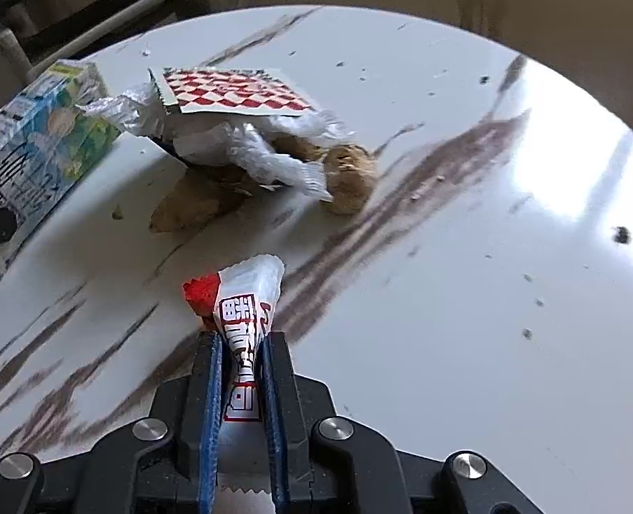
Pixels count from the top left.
Point to the small red-and-white snack packet. Answer can't see it if you can't see it.
=> <245, 319>
Which lies at the greater depth: the spot at pixel <431, 285> or the spot at pixel <373, 2>?
=> I think the spot at pixel <373, 2>.
Do you see a crumpled foil wrapper anywhere?
=> Yes.
Hey, which is nearer the camera, the spot at pixel <556, 427> or the spot at pixel <432, 142>?
=> That's the spot at pixel <556, 427>.
